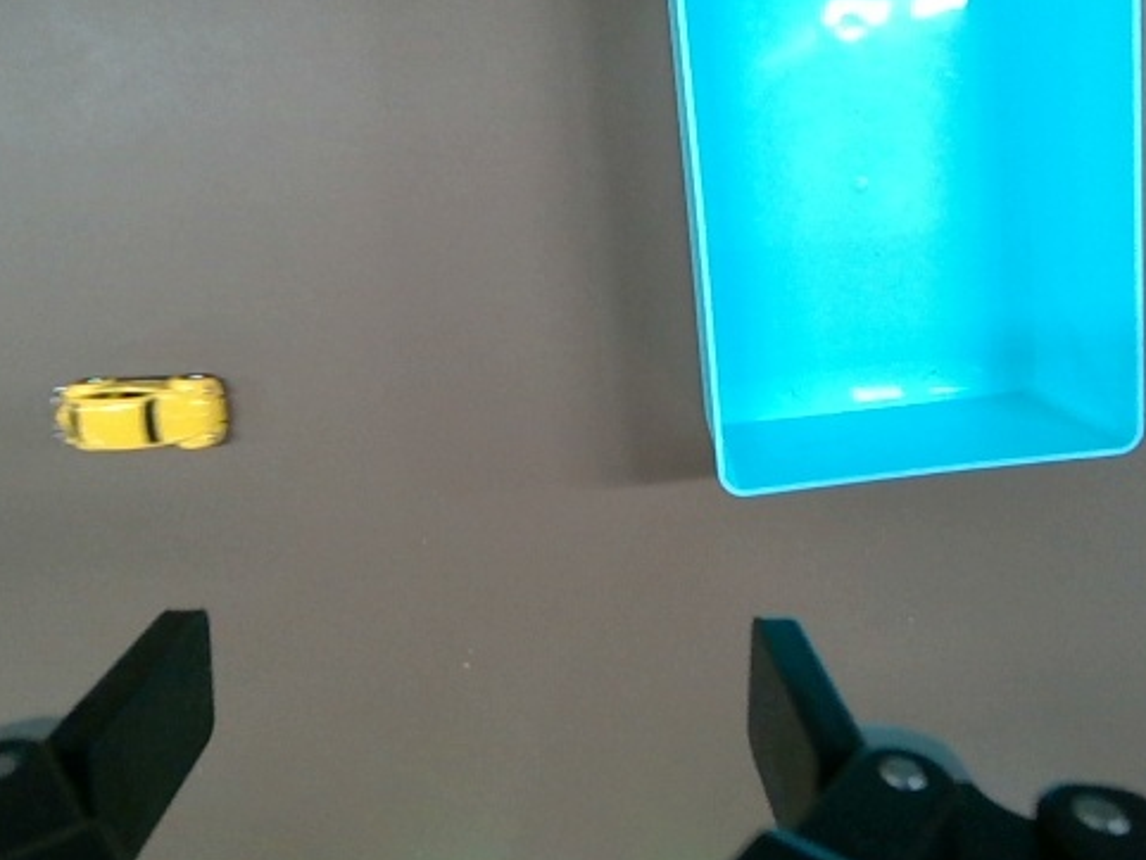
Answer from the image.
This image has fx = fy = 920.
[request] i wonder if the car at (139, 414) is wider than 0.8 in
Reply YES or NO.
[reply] YES.
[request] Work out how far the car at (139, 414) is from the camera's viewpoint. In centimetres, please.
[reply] Somewhere near 59.3 cm.
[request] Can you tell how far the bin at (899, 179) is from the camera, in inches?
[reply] About 23.2 in.
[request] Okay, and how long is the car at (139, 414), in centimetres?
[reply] I make the car at (139, 414) about 11.5 cm.
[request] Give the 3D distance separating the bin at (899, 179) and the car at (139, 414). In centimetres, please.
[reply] I get 51.4 cm.
